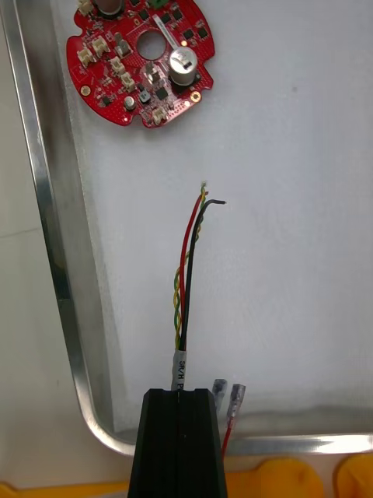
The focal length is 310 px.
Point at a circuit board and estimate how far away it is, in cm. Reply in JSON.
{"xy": [108, 66], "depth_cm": 18.8}
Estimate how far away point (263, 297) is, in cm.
20.6
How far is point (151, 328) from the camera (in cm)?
21.8
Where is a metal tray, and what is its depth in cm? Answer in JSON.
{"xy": [30, 35], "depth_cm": 18.5}
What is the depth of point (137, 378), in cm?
22.3
